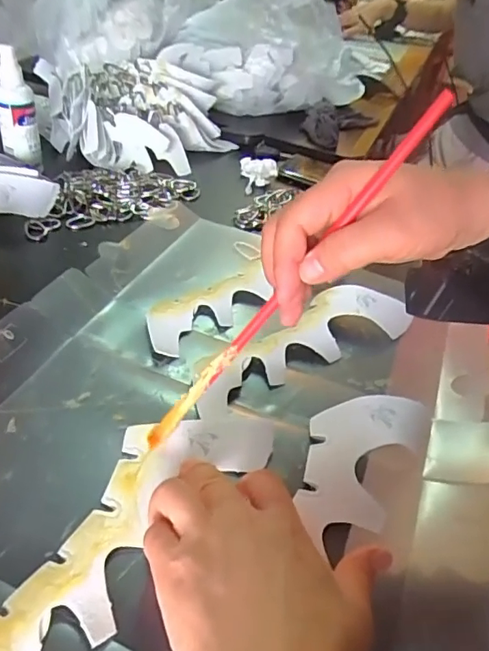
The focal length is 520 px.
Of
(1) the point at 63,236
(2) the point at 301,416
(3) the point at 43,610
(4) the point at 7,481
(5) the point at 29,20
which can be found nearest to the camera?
(3) the point at 43,610

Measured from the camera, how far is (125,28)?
2.519ft

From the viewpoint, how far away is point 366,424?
13.47 inches

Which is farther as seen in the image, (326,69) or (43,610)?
(326,69)

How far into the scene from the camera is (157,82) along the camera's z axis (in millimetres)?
671

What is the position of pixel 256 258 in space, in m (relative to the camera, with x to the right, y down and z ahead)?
(0.012, -0.065, 0.511)

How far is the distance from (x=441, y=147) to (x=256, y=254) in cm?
103.0

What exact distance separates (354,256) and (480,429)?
0.180 m

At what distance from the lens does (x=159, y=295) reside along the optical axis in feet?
1.487

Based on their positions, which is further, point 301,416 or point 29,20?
point 29,20

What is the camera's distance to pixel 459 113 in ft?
4.216

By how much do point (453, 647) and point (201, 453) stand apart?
167mm

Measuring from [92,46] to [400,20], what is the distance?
1139 mm

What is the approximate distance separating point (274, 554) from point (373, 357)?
0.242 meters

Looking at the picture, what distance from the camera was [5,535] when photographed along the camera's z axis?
27.9cm

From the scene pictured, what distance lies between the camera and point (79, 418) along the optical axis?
0.343m

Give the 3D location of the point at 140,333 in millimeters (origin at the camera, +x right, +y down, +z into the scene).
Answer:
(-81, 6, 409)

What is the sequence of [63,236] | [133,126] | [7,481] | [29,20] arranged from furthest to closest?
[29,20], [133,126], [63,236], [7,481]

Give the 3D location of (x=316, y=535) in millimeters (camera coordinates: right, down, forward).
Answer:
(40, 118, 294)

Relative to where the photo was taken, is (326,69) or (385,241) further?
(326,69)

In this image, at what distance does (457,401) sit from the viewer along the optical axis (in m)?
0.384

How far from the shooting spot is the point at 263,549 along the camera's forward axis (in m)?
0.214

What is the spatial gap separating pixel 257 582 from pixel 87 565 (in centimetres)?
11.2
